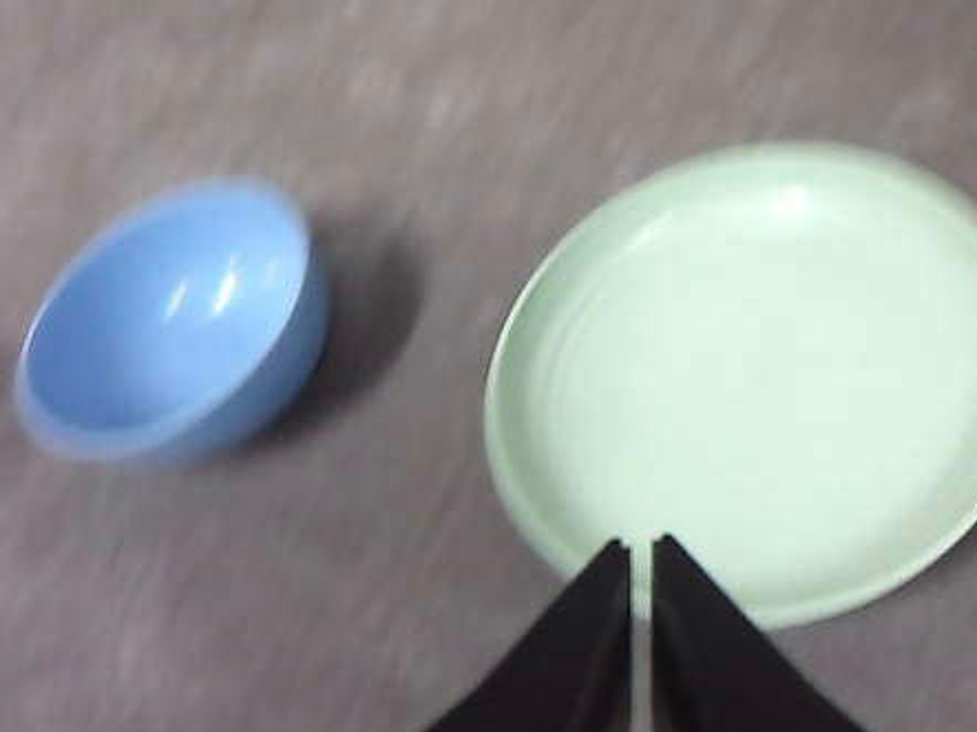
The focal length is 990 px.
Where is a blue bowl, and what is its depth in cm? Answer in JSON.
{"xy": [173, 321], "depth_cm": 47.5}
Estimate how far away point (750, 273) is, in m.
0.407
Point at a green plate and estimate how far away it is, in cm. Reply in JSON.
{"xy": [774, 368], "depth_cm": 38.0}
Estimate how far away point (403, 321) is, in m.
0.455
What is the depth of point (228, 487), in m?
0.431
